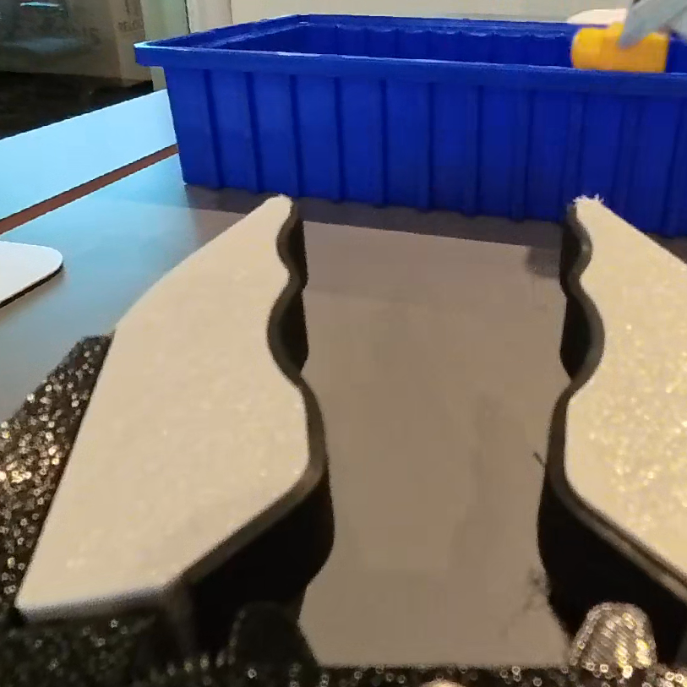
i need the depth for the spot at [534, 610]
approx. 19 cm
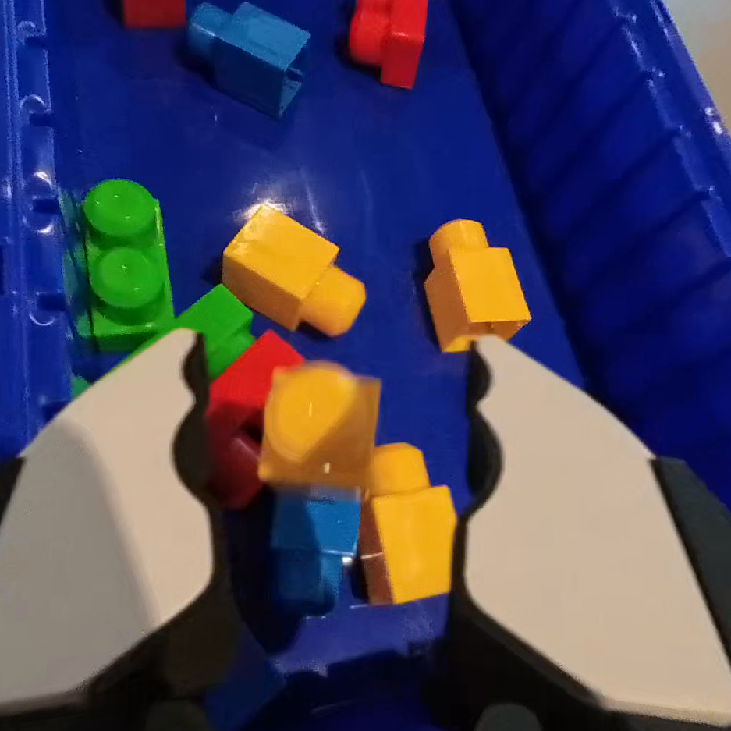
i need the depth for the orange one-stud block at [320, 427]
approx. 17 cm
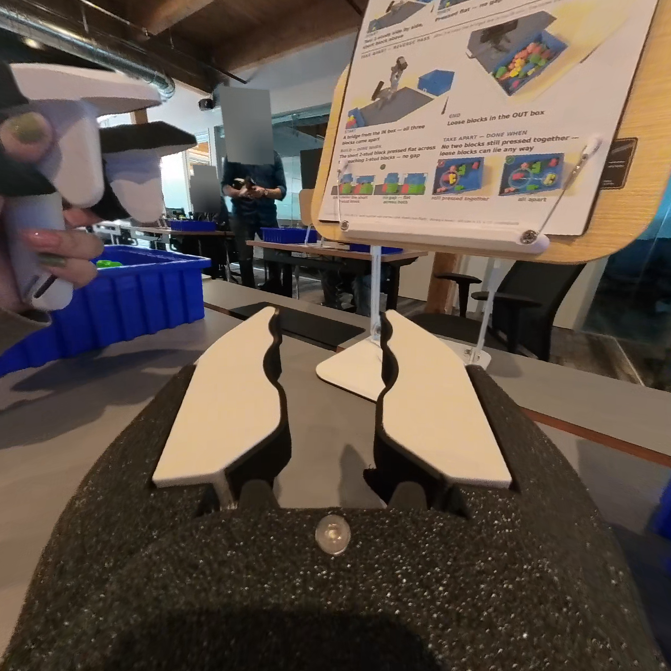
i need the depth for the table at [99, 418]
approx. 25 cm
